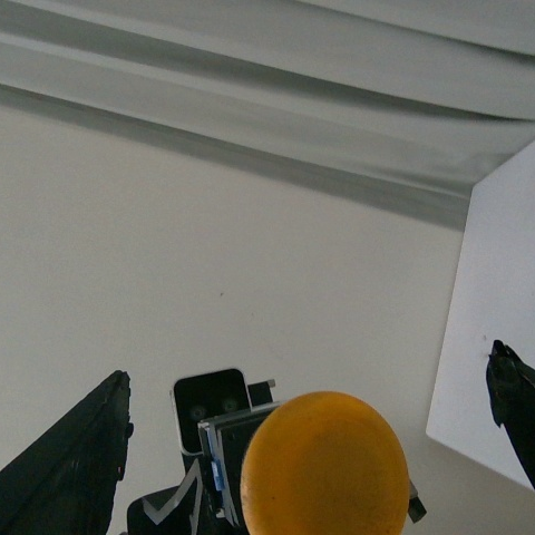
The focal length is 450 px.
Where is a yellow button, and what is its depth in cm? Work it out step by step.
Position in the image: (324, 470)
Opposite edges: (244, 463), (405, 463)
Apparent size = 405 - 244 = 161 px
Real size ~ 3.2 cm
Depth = focal length * real size / apparent size = 450 * 3.2 / 161 = 8.9 cm
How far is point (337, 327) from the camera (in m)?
0.80
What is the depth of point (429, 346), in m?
0.80
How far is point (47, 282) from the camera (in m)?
0.80
